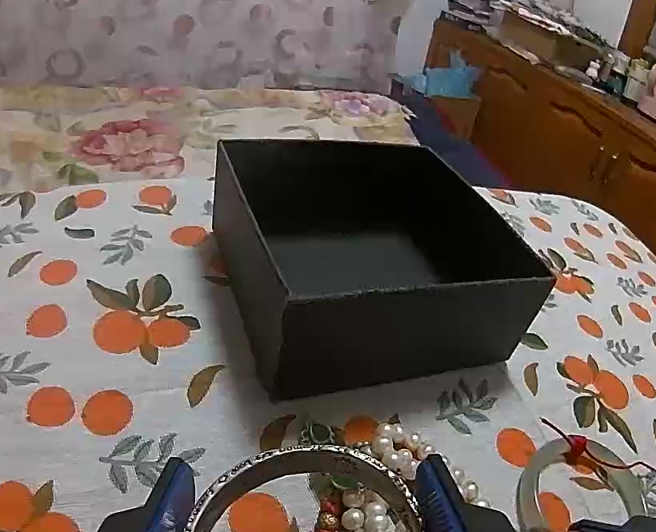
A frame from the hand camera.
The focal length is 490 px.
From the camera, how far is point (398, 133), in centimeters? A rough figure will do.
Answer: That's 128 cm.
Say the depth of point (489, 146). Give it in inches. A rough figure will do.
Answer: That's 74 in.
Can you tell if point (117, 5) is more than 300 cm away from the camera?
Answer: no
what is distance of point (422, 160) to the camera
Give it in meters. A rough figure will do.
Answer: Looks like 0.30 m.
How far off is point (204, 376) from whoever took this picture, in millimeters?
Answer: Estimated at 197 mm.
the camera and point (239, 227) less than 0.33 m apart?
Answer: yes
